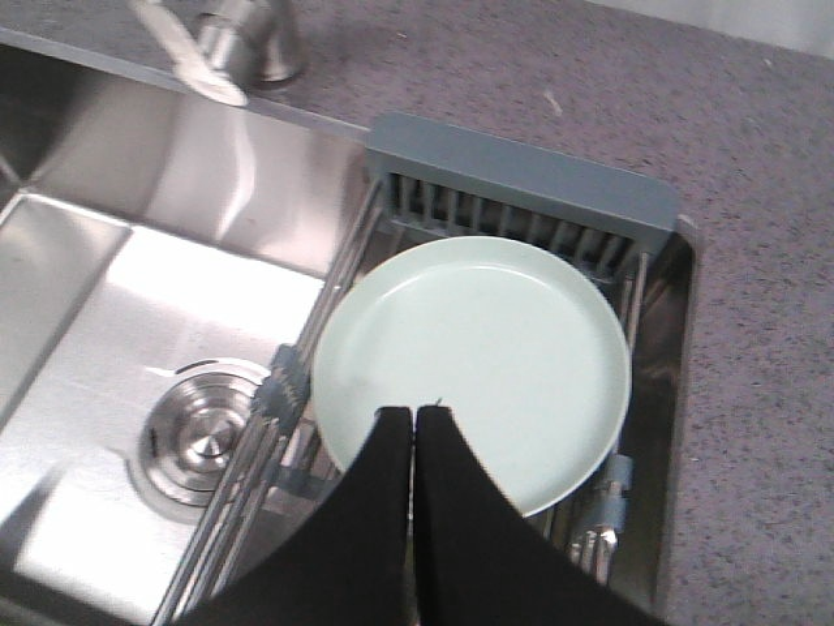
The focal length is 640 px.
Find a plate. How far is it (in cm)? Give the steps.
Position in the image: (482, 326)
Edges: (325, 329), (627, 404)
Size in pixels = √((627 - 325)² + (404 - 329)²) = 311 px
Physical size ≈ 17.4 cm
Depth = focal length · physical size / size in pixels = 640 · 17.4 / 311 = 35.8 cm
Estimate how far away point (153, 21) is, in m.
0.315
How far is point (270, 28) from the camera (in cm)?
38.8
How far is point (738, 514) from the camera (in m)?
0.301
